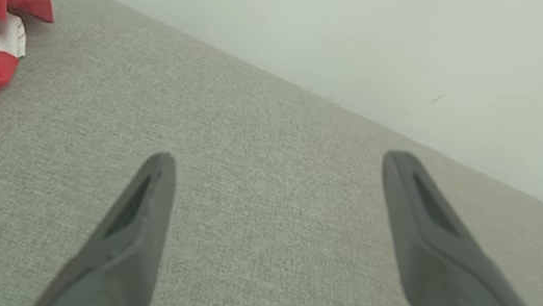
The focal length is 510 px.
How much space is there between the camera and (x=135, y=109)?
32.6 cm

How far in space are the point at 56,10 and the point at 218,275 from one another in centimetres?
26.0

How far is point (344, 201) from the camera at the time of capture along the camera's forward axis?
1.136ft

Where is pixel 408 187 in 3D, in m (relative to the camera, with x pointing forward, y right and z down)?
(0.096, 0.026, 0.007)

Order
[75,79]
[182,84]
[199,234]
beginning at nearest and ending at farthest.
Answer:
[199,234]
[75,79]
[182,84]

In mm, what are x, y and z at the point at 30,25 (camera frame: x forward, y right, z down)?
(353, -168, -89)

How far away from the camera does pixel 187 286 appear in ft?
0.790

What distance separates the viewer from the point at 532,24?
603 millimetres

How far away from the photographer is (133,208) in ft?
0.312

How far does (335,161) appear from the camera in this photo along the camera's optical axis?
0.386 m

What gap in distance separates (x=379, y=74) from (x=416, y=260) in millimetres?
582

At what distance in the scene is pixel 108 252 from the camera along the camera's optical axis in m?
0.082

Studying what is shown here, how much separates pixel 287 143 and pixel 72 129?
153 mm

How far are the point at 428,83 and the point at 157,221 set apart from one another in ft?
1.981

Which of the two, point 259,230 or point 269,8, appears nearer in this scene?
point 259,230

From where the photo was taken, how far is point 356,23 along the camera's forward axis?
612mm

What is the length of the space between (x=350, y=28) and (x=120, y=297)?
0.574m

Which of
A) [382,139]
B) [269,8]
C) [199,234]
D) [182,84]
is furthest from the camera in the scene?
[269,8]

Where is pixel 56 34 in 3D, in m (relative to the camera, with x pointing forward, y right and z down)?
(0.357, -0.151, -0.084)

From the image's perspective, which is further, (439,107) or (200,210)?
(439,107)

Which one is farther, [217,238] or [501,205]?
[501,205]

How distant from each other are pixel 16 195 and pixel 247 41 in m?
0.430

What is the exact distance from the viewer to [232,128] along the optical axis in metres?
0.358
